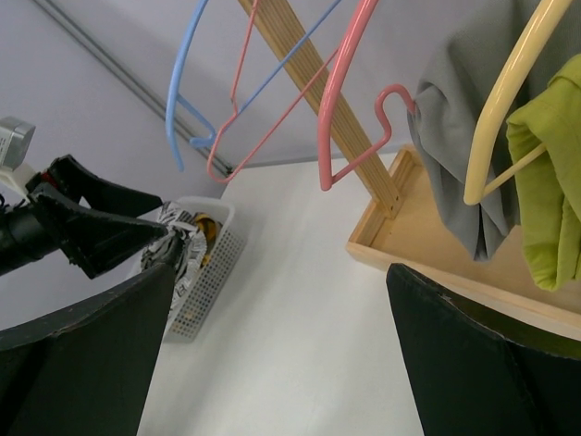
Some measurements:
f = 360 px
Please tell me the depth of the grey garment located at (464, 134) as seen from the camera. Round it. 9 inches.
Please tell me the depth of the white basket located at (215, 259) as seen from the camera. Round it. 31 inches.
Please tell me the depth of pixel (357, 318) as seen from the camera. Round it. 24 inches.
Please tell me the depth of the trousers located at (180, 247) as seen from the camera. Round it. 28 inches.
Please tell me the depth of pixel (348, 291) as seen from the camera. Round it. 25 inches.
Please tell me the depth of pixel (214, 105) as seen from the camera. Round it. 35 inches.
